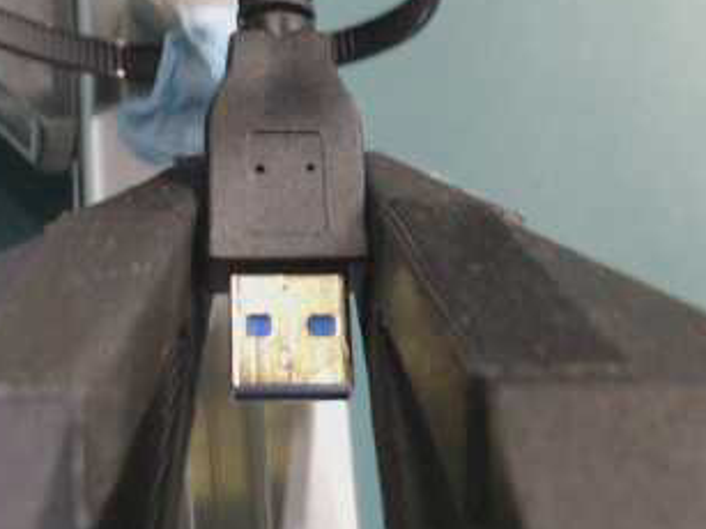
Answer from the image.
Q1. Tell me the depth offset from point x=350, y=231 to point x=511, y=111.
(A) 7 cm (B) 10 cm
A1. B

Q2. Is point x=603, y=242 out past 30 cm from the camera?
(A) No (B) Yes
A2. A

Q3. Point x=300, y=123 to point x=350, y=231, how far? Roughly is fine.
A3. 1 cm

